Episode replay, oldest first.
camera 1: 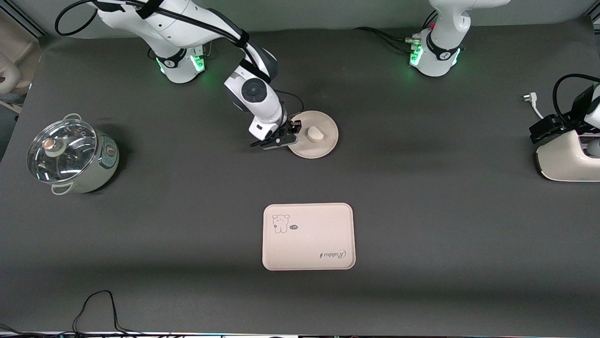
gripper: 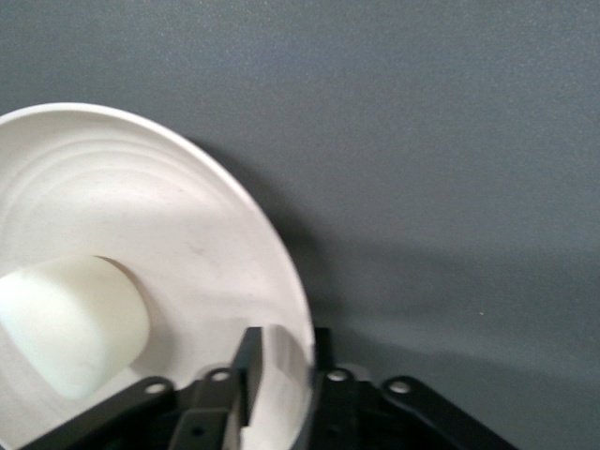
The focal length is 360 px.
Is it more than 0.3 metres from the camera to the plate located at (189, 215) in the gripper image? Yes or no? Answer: No.
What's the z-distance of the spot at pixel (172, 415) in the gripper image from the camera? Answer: 0.107 metres.
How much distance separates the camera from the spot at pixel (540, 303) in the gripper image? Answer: 0.153 metres.
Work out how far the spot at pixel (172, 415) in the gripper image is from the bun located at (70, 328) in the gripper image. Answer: 0.065 metres.
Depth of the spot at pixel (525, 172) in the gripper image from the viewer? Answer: 0.143 metres.
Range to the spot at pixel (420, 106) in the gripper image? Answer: 0.145 metres.
